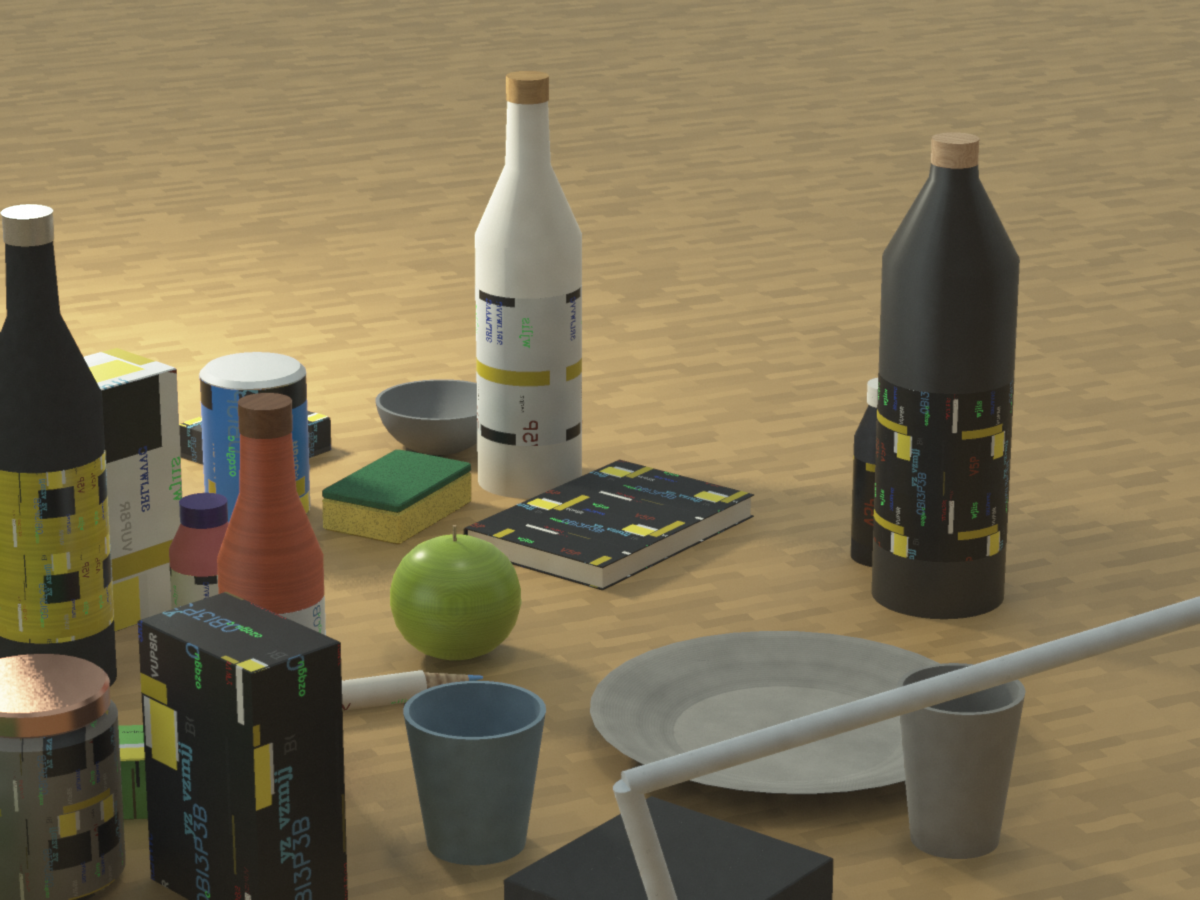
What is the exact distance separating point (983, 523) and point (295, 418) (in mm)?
489

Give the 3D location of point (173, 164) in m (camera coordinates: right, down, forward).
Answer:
(-0.426, -0.285, 3.203)

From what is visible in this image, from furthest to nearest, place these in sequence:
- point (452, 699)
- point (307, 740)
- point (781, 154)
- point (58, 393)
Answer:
point (781, 154), point (58, 393), point (452, 699), point (307, 740)

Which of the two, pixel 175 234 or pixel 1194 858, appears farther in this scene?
pixel 175 234

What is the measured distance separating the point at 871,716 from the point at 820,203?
1706mm

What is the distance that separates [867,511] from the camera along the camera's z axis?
2.165m

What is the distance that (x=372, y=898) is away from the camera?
172.1 cm

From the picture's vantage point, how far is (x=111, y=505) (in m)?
2.039

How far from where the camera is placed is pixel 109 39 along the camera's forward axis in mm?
3753

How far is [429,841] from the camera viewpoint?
176.9cm

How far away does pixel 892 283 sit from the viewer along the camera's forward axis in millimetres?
2037

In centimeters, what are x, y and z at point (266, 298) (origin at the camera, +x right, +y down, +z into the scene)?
(-28.8, -13.1, 276.8)

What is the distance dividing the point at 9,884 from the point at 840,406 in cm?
97.8

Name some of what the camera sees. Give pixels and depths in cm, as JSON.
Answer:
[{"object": "bottle", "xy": [528, 312], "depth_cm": 225.4}]

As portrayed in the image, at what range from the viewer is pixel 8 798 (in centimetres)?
168.1

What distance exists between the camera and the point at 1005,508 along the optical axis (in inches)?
82.32

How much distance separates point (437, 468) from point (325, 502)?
0.089m

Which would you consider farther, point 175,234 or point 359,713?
point 175,234
